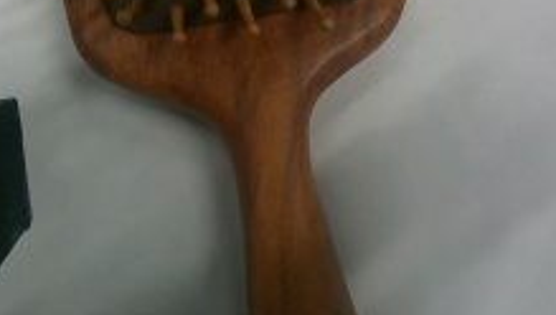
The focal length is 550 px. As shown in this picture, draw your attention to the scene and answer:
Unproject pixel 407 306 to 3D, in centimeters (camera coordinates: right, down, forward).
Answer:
(3.1, 3.6, 14.0)

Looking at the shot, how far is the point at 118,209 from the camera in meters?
0.135

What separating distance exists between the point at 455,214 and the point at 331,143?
36mm

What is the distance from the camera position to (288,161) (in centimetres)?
12.4

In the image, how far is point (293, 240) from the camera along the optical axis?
121mm

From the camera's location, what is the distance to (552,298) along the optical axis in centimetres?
14.4

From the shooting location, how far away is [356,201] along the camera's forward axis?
0.141 meters

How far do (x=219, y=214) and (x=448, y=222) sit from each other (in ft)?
0.189

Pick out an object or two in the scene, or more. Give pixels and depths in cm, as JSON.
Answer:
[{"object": "handle", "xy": [283, 217], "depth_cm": 12.2}]

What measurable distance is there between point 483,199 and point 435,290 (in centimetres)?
2.6

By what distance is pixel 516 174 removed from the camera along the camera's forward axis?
147 millimetres

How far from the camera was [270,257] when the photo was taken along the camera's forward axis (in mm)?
121

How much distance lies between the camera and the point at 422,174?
14.4 cm

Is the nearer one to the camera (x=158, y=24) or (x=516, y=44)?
(x=158, y=24)

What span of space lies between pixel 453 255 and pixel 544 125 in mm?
43

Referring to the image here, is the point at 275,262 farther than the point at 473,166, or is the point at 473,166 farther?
the point at 473,166

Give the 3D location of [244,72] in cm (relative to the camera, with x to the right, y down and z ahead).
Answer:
(-0.8, -1.9, 12.5)

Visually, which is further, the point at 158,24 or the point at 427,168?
the point at 427,168
